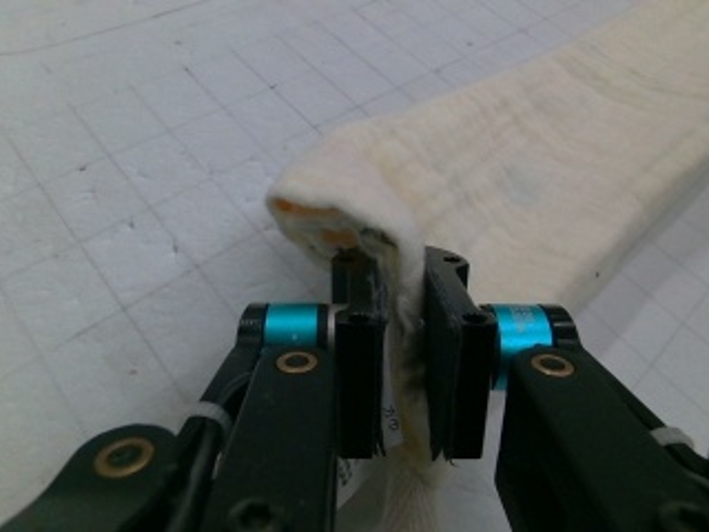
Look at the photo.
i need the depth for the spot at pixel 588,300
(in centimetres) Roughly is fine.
13 centimetres.

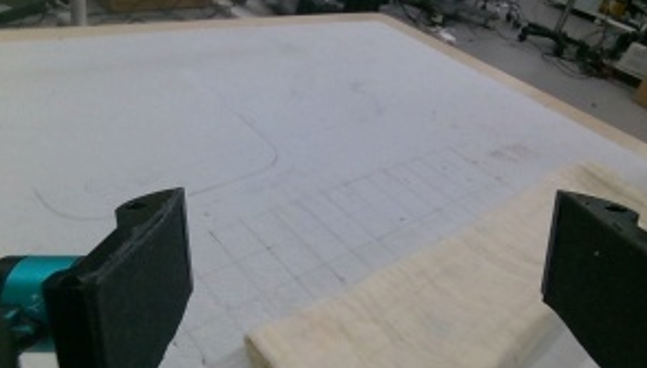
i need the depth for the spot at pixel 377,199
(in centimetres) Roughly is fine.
30 centimetres.

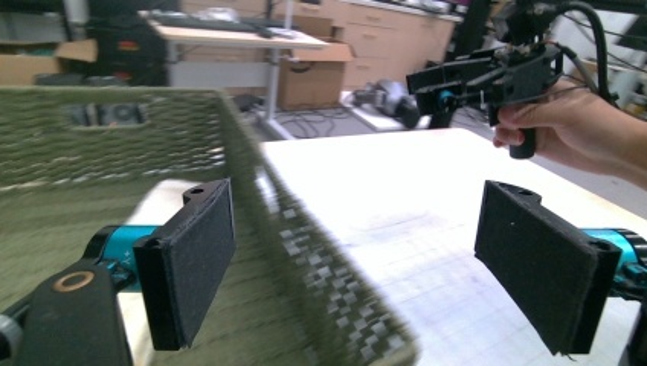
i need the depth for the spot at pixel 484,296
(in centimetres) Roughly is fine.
35 centimetres.

